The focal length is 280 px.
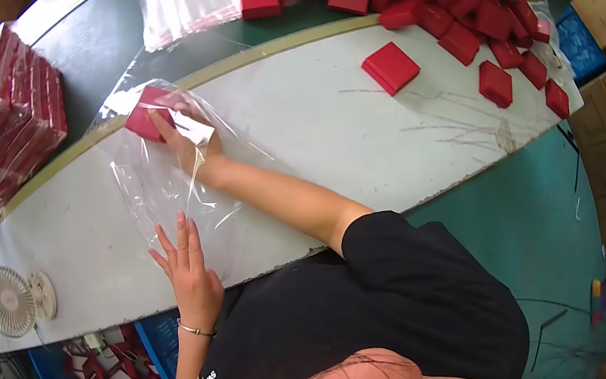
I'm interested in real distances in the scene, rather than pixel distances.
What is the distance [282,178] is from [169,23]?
51.2 cm

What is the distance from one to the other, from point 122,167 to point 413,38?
0.692m

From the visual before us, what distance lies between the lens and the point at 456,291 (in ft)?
0.628

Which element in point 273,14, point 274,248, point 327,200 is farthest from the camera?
point 273,14

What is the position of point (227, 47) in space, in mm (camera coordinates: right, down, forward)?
(-165, -323, 550)

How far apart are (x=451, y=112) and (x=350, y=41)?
0.885ft

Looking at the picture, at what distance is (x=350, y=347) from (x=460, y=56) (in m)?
0.676

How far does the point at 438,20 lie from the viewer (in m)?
0.537

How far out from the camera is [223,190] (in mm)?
429

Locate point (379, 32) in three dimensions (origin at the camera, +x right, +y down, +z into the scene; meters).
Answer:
(0.179, -0.363, 0.551)

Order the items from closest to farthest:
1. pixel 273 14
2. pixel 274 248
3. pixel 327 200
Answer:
pixel 327 200 < pixel 274 248 < pixel 273 14

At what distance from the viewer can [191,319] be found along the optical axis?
34.9 cm

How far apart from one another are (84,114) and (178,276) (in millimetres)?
510

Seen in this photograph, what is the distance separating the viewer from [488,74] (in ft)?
1.701

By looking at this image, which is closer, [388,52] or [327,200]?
[327,200]

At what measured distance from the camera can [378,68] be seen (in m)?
0.502

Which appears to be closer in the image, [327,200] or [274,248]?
[327,200]

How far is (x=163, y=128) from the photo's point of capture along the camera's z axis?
1.386 feet

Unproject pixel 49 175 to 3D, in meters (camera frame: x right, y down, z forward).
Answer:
(-0.654, -0.047, 0.492)

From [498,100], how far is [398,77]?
0.283 metres

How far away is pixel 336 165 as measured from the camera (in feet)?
1.657

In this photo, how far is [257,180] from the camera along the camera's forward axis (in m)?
0.413
